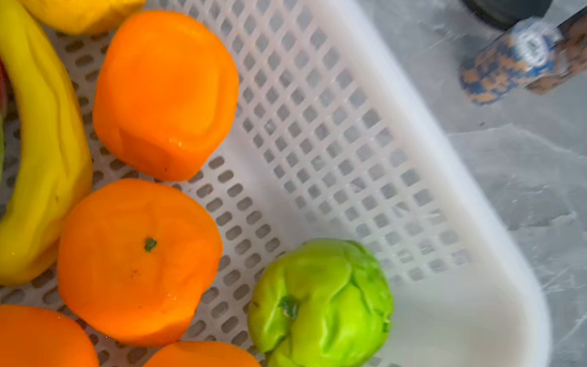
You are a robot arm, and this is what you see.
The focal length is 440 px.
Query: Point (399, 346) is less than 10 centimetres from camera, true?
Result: Nope
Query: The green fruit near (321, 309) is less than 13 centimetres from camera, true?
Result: Nope
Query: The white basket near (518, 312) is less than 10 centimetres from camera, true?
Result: Nope
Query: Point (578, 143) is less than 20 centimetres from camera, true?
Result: Nope
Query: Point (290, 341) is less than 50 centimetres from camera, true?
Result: Yep
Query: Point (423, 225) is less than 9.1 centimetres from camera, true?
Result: Nope
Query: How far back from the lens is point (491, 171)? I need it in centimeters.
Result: 35.4
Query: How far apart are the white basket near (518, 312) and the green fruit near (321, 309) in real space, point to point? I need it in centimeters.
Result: 8.5
